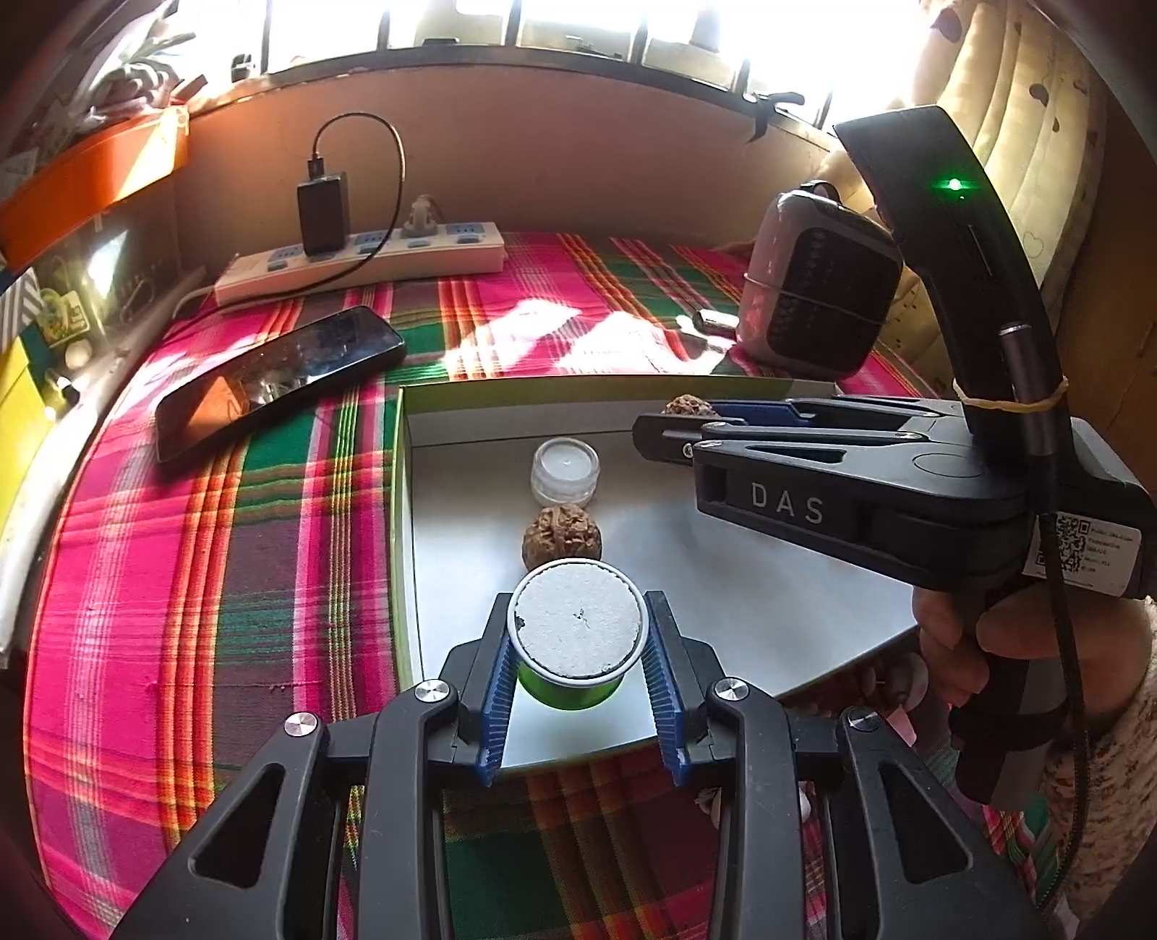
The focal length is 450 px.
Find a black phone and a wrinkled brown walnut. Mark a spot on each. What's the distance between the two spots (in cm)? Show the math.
Black phone: at (343, 347), depth ~ 22.4 cm
Wrinkled brown walnut: at (560, 530), depth ~ 15.0 cm
Offset across the image ~ 16.2 cm
Depth offset = 22.4 - 15.0 = 7.4 cm
Distance = sqrt(offset across the image**2 + depth offset**2) = sqrt(16.2**2 + 7.4**2) = 17.8 cm
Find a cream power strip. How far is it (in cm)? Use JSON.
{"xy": [460, 249], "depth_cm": 31.0}
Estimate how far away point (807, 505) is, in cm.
8.3
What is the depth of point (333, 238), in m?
0.283
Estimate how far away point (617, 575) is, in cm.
11.1
